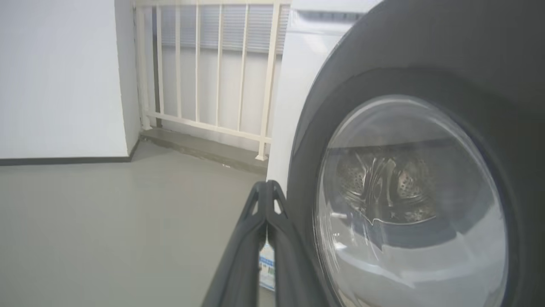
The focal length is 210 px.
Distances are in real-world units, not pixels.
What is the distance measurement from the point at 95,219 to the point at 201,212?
1.330ft

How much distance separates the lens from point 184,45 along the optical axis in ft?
4.530

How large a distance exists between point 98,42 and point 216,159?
2.930 ft

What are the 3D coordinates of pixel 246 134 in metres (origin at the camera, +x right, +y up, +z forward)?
(-0.161, 0.101, 1.401)

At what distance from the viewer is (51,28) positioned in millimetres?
964

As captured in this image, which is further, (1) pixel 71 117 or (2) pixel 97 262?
(1) pixel 71 117

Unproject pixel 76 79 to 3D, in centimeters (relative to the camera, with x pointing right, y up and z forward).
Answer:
(-102.0, 37.0, 106.8)

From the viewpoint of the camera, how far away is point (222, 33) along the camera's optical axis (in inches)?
49.88

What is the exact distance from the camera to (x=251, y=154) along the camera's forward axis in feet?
4.721

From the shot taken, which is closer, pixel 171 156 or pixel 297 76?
pixel 297 76

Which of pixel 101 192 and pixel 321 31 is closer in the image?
pixel 321 31

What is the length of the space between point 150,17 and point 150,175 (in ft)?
3.505

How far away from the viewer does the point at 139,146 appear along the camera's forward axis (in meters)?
1.556

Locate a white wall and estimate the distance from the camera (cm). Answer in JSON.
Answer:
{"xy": [60, 76], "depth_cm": 103.8}

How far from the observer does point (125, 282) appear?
59.2cm

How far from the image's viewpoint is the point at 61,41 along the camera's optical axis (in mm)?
997

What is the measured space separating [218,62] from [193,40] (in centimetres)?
22.0

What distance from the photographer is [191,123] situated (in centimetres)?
153.4
